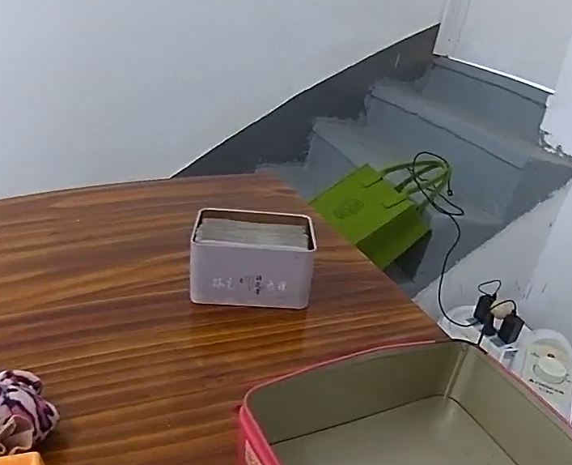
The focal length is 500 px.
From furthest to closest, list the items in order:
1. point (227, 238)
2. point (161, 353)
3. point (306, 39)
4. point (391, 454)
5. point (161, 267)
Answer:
1. point (306, 39)
2. point (161, 267)
3. point (227, 238)
4. point (161, 353)
5. point (391, 454)

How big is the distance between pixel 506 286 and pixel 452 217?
0.340 metres

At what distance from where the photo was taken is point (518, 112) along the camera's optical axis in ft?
4.927

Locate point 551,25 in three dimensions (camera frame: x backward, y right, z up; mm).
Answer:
(-1377, 811, 729)

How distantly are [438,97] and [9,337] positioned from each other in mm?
1894

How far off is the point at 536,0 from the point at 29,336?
172.9 centimetres

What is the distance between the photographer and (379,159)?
1.631 metres

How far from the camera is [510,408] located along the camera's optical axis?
0.965ft

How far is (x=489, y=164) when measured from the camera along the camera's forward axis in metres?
1.308

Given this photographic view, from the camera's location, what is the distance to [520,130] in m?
1.490

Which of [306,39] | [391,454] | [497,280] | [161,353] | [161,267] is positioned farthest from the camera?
[306,39]

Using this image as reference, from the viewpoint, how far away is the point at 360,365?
0.303 m

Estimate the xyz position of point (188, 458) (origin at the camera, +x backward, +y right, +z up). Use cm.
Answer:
(-28.1, -6.4, -13.5)

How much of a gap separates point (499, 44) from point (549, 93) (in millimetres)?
383

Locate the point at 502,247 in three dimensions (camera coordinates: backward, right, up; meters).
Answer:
(-1.289, 0.594, -0.027)

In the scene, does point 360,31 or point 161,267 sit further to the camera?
point 360,31

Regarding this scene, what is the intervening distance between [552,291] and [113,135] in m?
1.574

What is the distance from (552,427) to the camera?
10.37 inches

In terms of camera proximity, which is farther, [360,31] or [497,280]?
[360,31]

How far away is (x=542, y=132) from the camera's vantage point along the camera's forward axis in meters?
1.391

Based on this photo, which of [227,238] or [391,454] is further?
[227,238]

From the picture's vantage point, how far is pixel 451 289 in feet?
4.271

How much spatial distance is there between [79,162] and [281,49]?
844mm
